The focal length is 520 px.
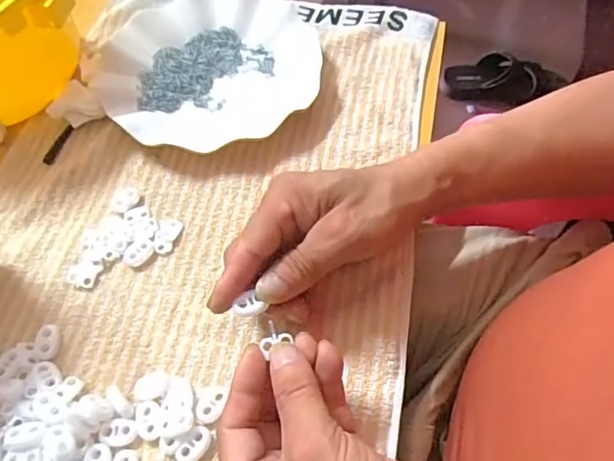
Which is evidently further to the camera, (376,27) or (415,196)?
(376,27)

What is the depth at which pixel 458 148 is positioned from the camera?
1.099 feet

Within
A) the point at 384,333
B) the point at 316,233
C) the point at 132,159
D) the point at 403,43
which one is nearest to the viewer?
the point at 316,233

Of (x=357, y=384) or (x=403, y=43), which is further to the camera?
(x=403, y=43)

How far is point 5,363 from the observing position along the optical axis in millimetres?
328

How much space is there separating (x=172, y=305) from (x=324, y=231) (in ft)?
0.414

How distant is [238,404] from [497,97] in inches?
40.07

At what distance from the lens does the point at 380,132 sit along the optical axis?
417mm

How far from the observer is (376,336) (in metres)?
0.328

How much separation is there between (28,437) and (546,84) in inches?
44.63

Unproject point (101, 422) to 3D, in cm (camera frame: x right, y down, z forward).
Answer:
(-12.0, 11.2, 30.3)

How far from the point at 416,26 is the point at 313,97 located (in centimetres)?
14.5

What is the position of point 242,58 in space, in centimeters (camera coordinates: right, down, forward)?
(-5.7, -15.3, 46.3)

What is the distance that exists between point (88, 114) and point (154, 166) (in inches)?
2.91

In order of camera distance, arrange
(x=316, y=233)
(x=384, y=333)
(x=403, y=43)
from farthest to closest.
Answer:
(x=403, y=43) → (x=384, y=333) → (x=316, y=233)

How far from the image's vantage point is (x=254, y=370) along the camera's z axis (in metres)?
0.271

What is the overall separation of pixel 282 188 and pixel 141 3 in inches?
12.71

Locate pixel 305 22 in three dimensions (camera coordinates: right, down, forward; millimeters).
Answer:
(-2, -189, 473)

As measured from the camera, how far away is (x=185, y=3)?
1.590 feet

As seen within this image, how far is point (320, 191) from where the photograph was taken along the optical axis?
0.966 feet

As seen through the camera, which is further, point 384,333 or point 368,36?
point 368,36

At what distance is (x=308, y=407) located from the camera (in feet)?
0.793

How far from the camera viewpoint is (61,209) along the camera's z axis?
1.290 ft
